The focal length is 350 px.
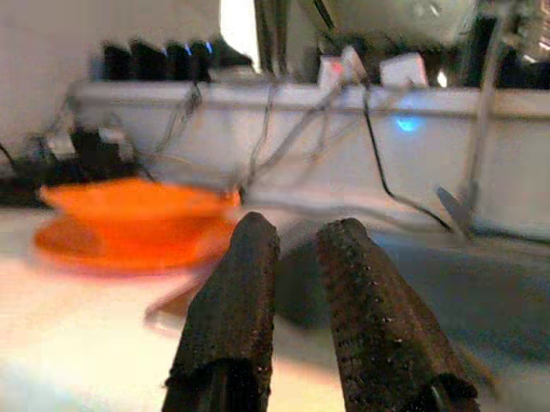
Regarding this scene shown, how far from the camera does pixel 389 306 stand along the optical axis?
0.210ft

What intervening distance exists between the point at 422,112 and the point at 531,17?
9.37 inches

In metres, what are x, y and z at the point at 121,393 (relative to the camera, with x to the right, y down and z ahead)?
(-0.084, 0.105, 0.186)

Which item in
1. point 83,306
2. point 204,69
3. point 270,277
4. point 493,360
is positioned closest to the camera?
point 270,277

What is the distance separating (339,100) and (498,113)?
0.805 feet

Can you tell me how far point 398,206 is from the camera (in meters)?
0.60

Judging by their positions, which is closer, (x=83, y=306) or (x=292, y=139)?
(x=83, y=306)

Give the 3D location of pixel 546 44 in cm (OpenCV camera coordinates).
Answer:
(25.0, -14.6, 31.7)

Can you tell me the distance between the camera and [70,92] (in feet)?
2.75

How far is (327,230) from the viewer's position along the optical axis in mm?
100

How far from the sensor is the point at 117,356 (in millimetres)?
215

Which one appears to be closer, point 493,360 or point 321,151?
point 493,360

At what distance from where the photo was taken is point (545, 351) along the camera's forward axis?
468 mm

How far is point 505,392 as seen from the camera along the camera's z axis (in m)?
0.39

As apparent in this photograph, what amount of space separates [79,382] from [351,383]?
0.19 m

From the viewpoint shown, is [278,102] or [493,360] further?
[278,102]

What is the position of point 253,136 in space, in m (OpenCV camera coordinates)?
(-0.044, -0.129, 0.683)

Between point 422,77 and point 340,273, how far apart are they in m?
0.54

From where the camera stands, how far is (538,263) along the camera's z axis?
1.532 feet

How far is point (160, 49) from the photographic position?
0.83 meters

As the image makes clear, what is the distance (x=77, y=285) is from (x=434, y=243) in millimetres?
475

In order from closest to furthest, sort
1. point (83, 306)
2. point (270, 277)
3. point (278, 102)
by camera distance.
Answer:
point (270, 277) < point (83, 306) < point (278, 102)

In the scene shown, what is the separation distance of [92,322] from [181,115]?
571 millimetres
